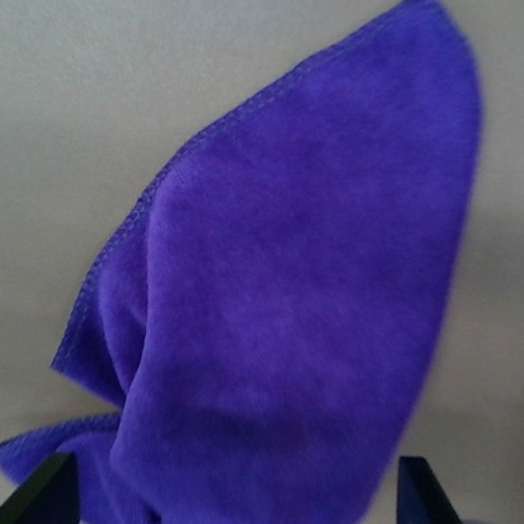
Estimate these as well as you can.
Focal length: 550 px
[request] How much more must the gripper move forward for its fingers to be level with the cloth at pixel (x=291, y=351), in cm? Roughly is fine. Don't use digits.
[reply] Four centimetres.
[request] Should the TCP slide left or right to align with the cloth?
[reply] Right.
